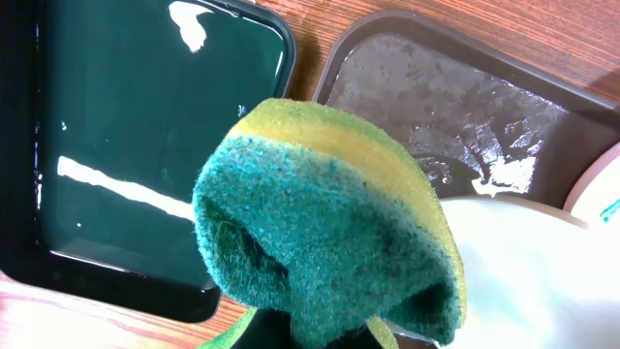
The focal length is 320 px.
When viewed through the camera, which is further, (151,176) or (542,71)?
(151,176)

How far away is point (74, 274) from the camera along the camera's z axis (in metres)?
0.286

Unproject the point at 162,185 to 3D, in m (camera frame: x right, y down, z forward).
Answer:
(-0.129, 0.009, 0.272)

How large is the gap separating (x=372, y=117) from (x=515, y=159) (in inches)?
5.16

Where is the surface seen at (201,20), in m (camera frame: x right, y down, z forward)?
(-0.078, -0.110, 0.223)

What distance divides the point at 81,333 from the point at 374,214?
0.429 meters

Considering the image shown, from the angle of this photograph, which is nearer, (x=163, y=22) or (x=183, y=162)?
(x=163, y=22)

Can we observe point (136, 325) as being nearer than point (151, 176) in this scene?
No

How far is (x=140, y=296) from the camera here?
0.291m

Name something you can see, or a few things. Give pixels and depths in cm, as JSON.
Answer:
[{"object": "dark tray", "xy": [455, 97], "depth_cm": 24.6}, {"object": "narrow black tray", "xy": [145, 126], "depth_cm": 25.2}]

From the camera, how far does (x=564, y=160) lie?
10.54 inches

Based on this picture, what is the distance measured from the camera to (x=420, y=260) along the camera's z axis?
2.46 inches

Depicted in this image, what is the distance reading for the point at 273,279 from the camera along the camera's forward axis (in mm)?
74

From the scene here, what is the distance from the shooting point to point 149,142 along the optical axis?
0.257 m

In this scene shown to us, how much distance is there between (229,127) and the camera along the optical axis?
0.253 m

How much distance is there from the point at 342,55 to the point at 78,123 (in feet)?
0.707

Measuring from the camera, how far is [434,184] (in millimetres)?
275

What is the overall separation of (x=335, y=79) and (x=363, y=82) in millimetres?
22
